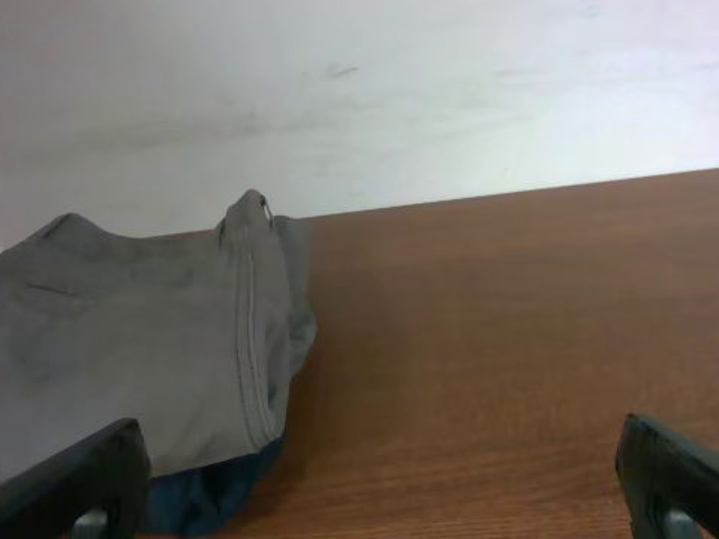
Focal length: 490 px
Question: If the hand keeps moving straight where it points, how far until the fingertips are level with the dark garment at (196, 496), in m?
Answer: That'd be 0.096 metres.

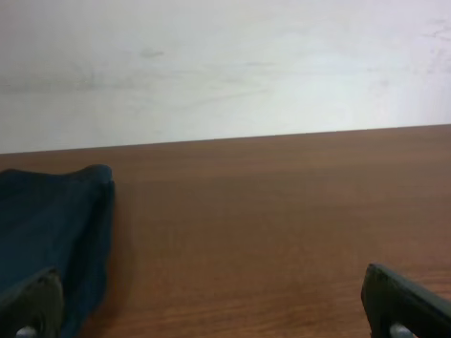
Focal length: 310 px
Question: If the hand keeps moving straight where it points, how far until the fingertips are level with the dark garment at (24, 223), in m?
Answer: That'd be 0.204 metres.

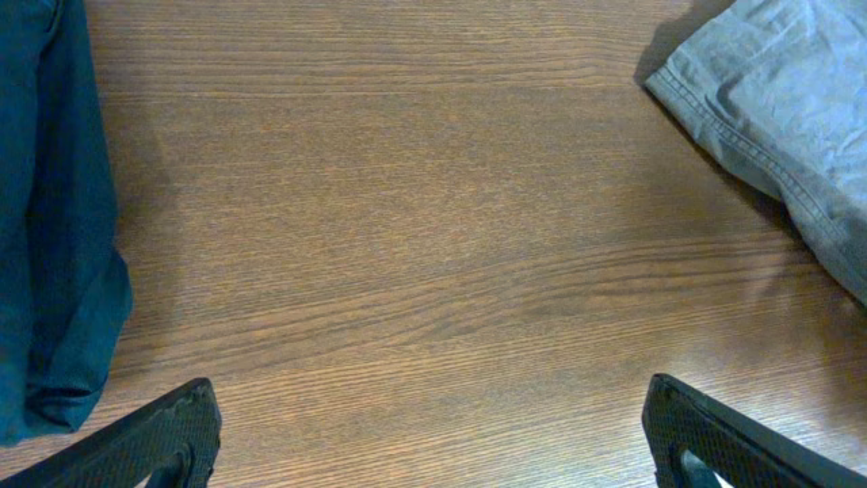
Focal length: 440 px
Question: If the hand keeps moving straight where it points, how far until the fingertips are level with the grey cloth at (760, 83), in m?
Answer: That'd be 0.298 metres.

